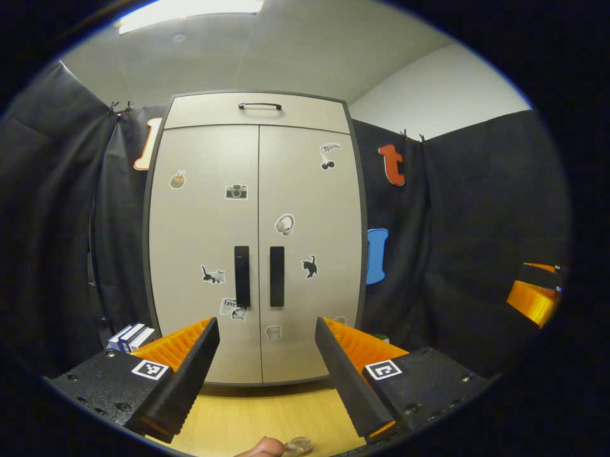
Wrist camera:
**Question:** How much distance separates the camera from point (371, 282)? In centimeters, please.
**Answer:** 95.7 centimeters

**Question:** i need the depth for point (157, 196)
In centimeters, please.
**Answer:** 35.4 centimeters

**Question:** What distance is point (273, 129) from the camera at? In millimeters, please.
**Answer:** 447 millimeters

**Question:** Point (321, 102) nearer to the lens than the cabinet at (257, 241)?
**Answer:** No

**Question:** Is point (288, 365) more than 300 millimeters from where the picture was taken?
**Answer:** Yes

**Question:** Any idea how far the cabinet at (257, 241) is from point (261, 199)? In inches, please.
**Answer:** 4.1 inches

